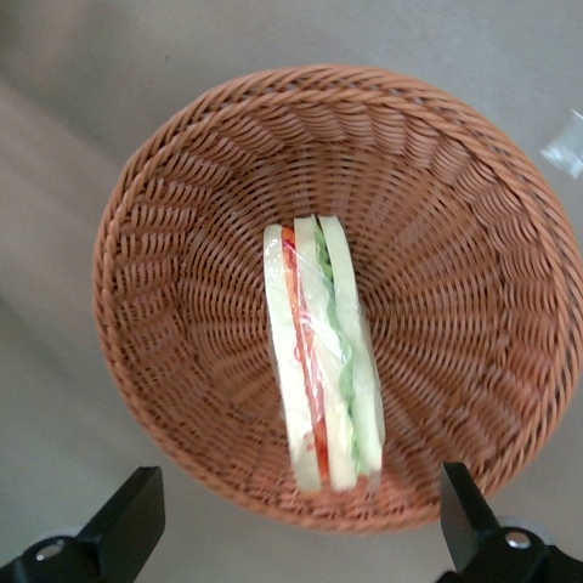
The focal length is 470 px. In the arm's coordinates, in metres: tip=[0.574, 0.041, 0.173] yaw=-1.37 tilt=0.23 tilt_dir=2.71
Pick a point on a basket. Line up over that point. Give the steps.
Basket: pixel (487, 219)
Where the gripper would land: (333, 338)
Gap right in the picture ≈ 0.085 m
Gap up in the picture ≈ 0.051 m
Picture right, in the arm's axes = (cos(yaw), sin(yaw)) = (cos(-1.37), sin(-1.37)) = (0.199, -0.980)
Picture up, in the arm's axes = (-sin(yaw), cos(yaw)) = (0.980, 0.199)
Move = gap right × picture right + gap up × picture up = 0.085 × (0.199, -0.980) + 0.051 × (0.980, 0.199) = (0.067, -0.073) m
New position = tip + move = (0.574, 0.041) + (0.067, -0.073) = (0.641, -0.032) m
Length of the move = √(0.067² + (-0.073)²) = 0.099 m
Already lined up (within 0.02 m)? 0.099 ≥ 0.02, so no
